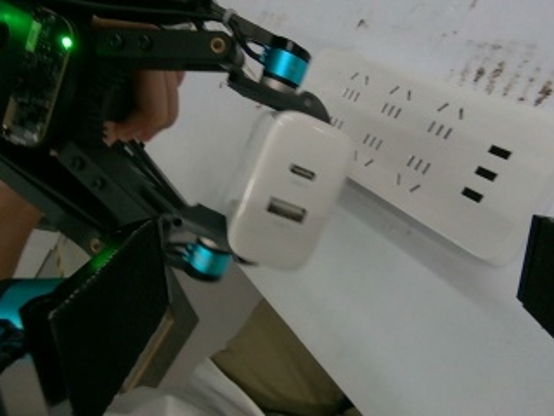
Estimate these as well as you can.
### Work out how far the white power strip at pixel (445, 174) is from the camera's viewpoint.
about 22.2 centimetres

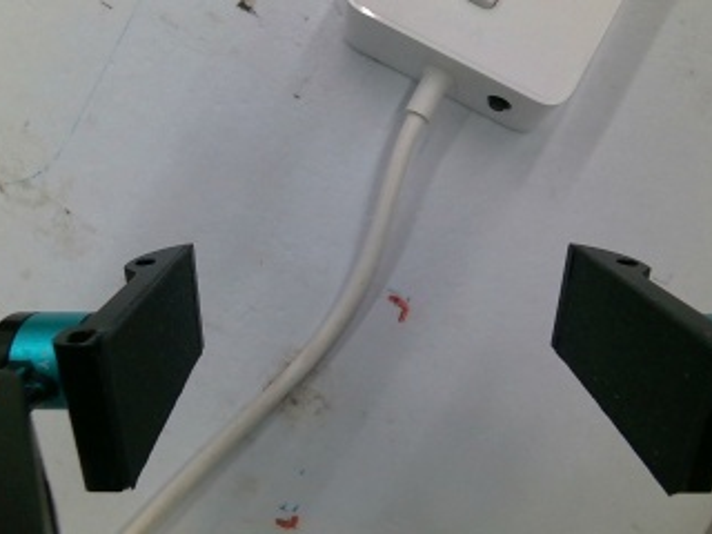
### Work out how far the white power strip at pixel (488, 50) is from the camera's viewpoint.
about 16.4 centimetres

